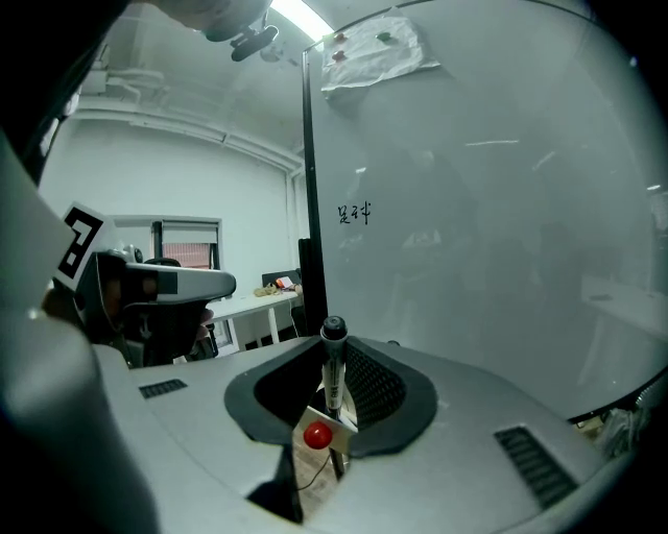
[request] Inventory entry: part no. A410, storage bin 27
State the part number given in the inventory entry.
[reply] The part number is A410.
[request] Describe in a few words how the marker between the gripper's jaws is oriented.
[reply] Upright, cap end up
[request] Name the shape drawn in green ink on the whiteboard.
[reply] The whiteboard has no green drawing, just a few handwritten characters in black.
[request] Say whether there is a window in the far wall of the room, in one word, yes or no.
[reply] Yes
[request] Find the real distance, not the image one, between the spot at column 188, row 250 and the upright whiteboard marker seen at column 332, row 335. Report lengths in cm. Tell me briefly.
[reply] That's roughly 245.9 centimeters.
